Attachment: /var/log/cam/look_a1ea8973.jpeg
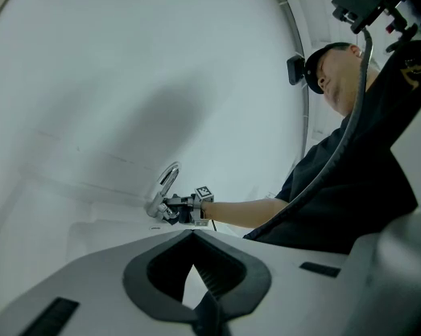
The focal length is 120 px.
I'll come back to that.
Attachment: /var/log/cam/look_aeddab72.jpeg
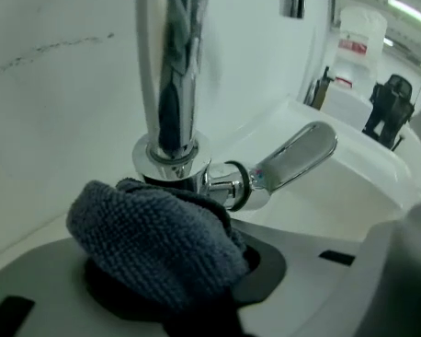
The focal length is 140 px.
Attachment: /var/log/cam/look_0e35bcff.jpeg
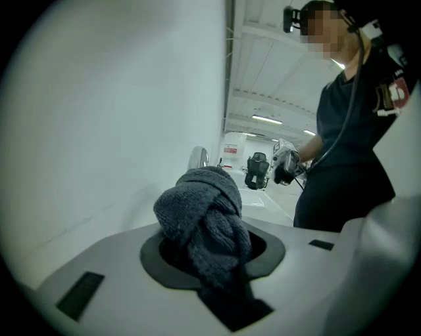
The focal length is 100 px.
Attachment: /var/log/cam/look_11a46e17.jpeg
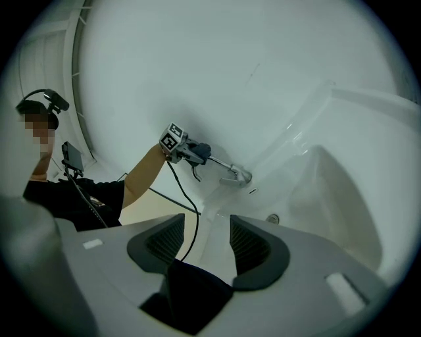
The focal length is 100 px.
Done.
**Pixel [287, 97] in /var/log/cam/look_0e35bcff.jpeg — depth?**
199.9 cm

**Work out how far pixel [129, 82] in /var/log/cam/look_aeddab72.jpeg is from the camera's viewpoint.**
7.9 cm

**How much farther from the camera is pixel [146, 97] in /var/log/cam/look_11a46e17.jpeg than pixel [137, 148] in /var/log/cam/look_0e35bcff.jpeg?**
25.4 cm

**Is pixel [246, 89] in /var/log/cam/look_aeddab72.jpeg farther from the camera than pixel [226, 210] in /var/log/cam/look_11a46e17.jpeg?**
Nope

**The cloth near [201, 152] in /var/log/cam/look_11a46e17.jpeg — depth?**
40.1 cm

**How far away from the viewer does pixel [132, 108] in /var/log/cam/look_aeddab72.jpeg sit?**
9.2 cm

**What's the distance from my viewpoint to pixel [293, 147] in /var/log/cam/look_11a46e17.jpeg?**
28.3 cm

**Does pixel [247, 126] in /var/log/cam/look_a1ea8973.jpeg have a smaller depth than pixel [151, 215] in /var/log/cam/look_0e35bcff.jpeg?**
Nope

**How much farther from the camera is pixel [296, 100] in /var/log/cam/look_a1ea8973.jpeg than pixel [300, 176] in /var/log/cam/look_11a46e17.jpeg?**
89.3 cm

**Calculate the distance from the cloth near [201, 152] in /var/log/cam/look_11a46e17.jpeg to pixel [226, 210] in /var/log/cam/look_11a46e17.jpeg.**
35.7 cm

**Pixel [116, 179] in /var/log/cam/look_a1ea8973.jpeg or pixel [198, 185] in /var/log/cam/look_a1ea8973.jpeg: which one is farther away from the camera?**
Pixel [198, 185] in /var/log/cam/look_a1ea8973.jpeg

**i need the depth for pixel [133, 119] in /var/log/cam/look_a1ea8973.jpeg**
32.4 cm

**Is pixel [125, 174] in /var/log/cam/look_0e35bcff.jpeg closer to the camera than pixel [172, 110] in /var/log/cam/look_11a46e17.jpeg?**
Yep

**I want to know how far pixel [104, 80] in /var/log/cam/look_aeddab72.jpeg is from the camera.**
6.4 cm

